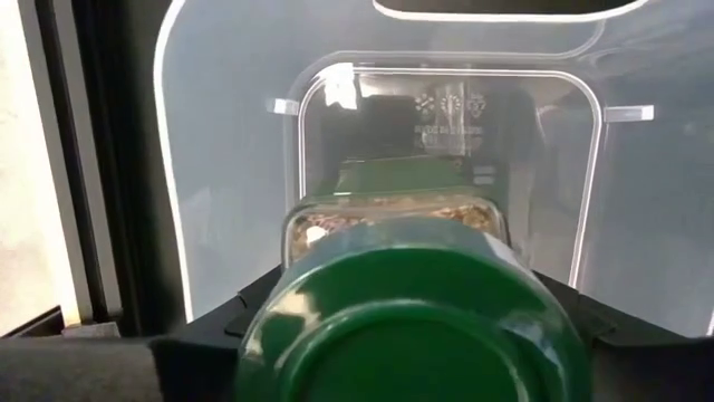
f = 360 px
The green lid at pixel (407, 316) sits 2.7 in from the gripper's fingertips.
